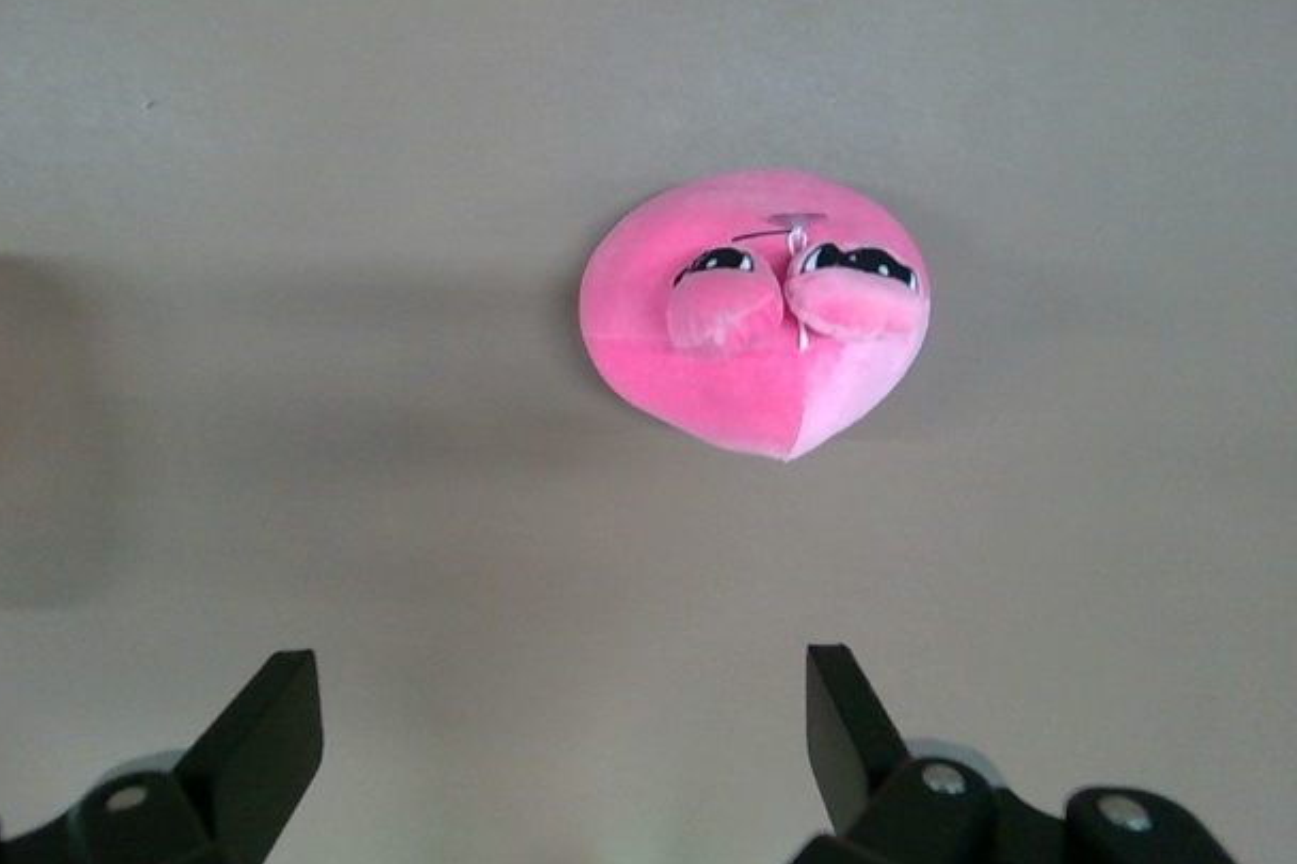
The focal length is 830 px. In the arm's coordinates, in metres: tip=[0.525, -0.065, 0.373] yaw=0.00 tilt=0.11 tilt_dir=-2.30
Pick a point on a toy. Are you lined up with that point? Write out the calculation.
Toy: at (758, 299)
Spot straight below the gripper: (631, 375)
Gap right in the picture ≈ 0.055 m
Gap up in the picture ≈ 0.050 m
Picture right, in the arm's axes = (cos(yaw), sin(yaw)) = (cos(0.00), sin(0.00)) = (1.000, 0.000)
Picture up, in the arm's axes = (-sin(yaw), cos(yaw)) = (0.000, 1.000)
Move = gap right × picture right + gap up × picture up = 0.055 × (1.000, 0.000) + 0.050 × (0.000, 1.000) = (0.055, 0.050) m
Target = tip + move = (0.525, -0.065) + (0.055, 0.050) = (0.580, -0.015) m
Length of the move = √(0.055² + 0.050²) = 0.074 m
Lined up (within 0.02 m)? 0.074 ≥ 0.02, so no
